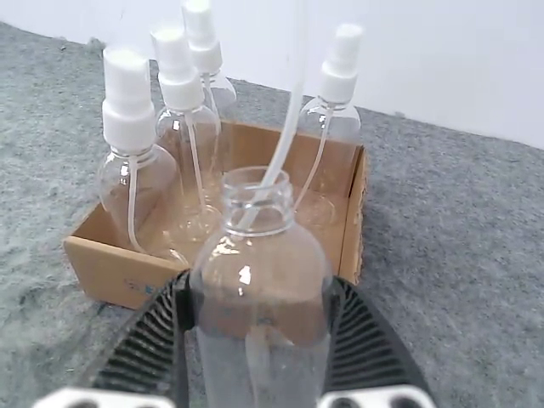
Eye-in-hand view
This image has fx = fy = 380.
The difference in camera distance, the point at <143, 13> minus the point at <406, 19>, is 10.8 cm.
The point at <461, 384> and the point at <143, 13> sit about 57.3 cm from each other.
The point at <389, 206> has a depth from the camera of 37.1 cm.
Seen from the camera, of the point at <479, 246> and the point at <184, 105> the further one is the point at <479, 246>.
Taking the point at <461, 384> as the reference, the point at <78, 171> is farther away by 14.0 cm.
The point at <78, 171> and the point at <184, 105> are 19.4 cm apart.
